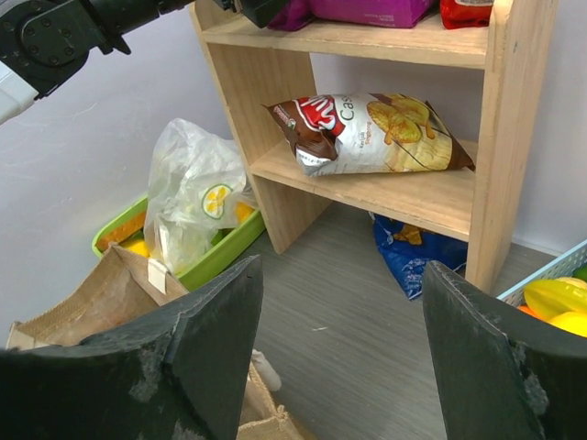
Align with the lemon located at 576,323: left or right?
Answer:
Right
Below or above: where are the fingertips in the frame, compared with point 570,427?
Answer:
Above
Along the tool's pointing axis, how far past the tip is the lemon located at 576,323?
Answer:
12.3 cm
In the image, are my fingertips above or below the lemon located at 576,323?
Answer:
Above
